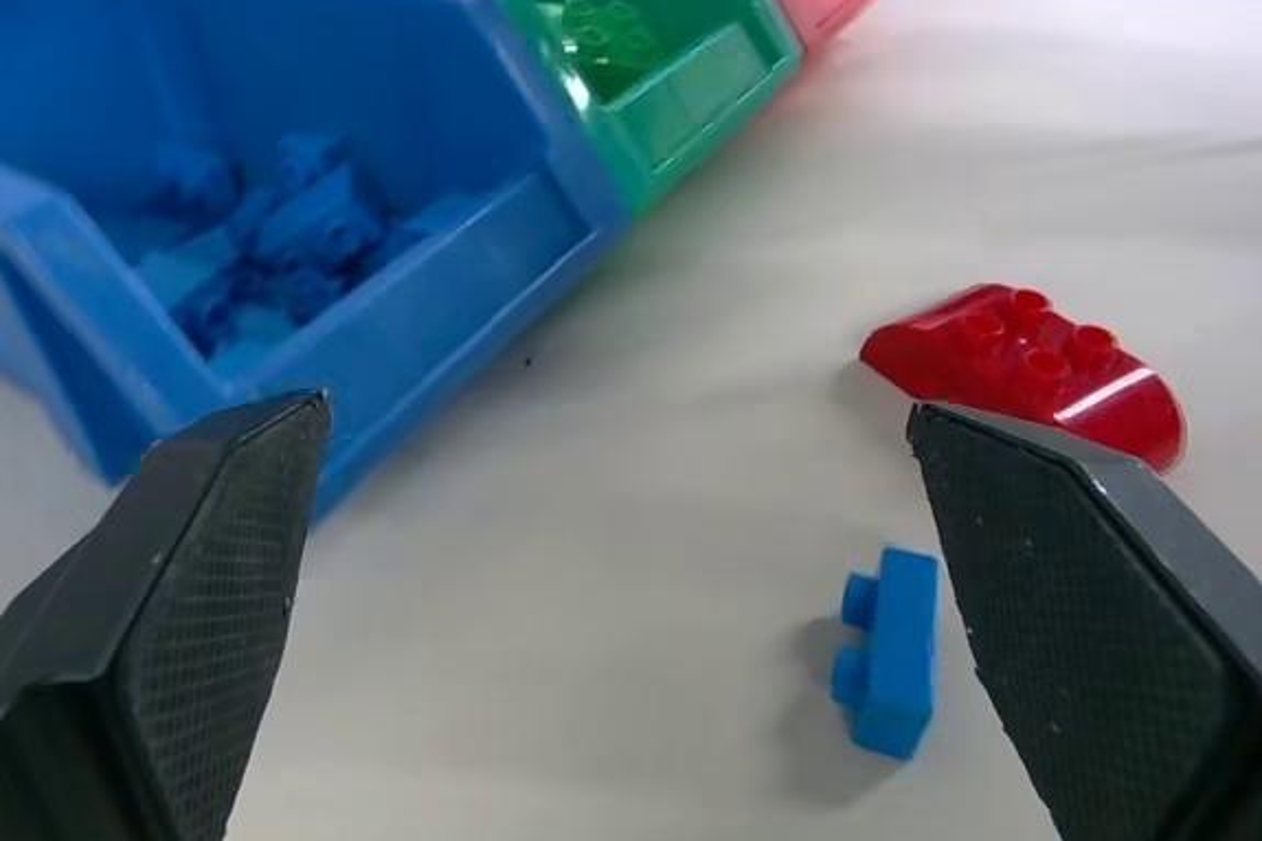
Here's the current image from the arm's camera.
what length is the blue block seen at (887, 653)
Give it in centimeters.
3.6
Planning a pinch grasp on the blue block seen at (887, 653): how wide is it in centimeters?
1.6
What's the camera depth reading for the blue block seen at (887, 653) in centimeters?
14.4
